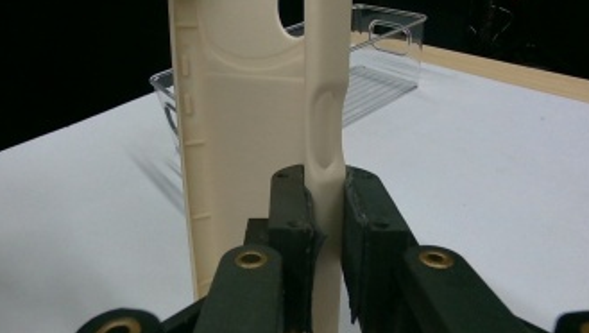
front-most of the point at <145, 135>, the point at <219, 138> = point at <219, 138>
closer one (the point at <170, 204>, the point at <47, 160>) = point at <170, 204>
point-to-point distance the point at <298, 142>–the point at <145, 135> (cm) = 32.6
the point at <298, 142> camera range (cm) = 11.4
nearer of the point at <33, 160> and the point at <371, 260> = point at <371, 260>
